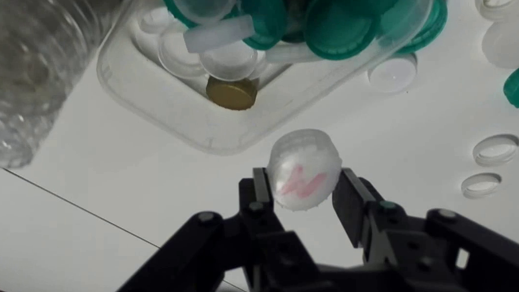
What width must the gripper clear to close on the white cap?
about 1.4 in
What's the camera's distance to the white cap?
about 6.5 in
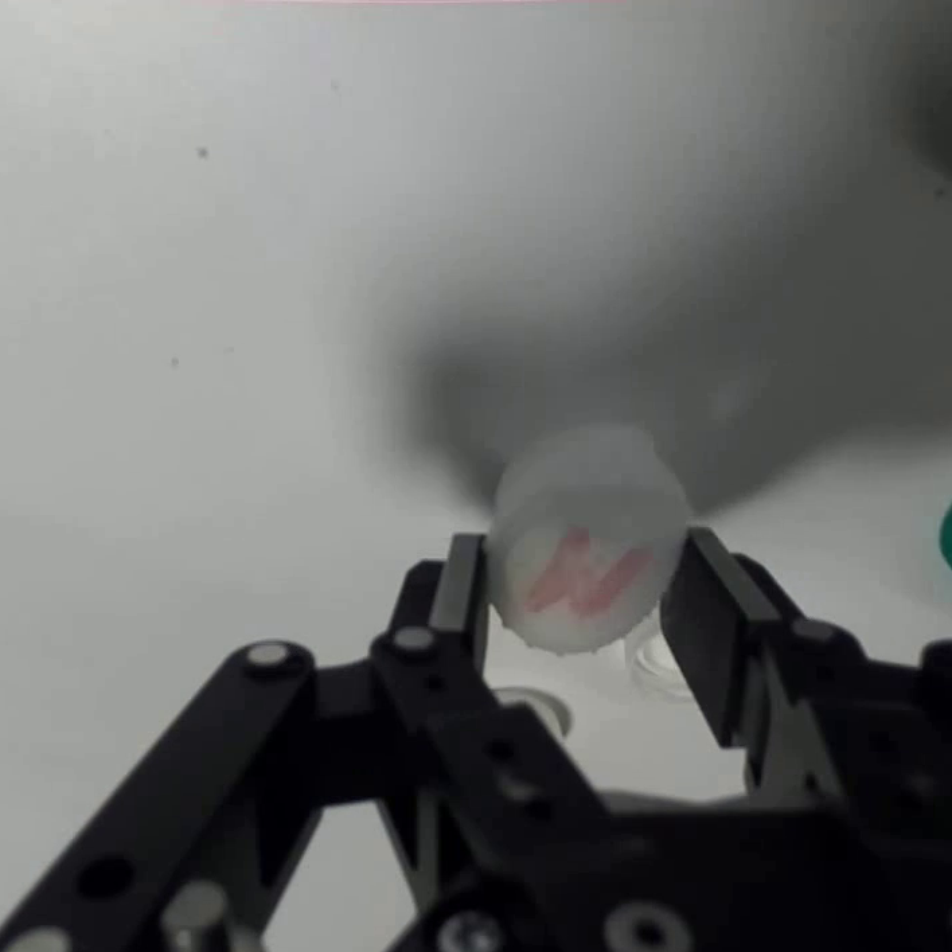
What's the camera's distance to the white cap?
about 6.1 in
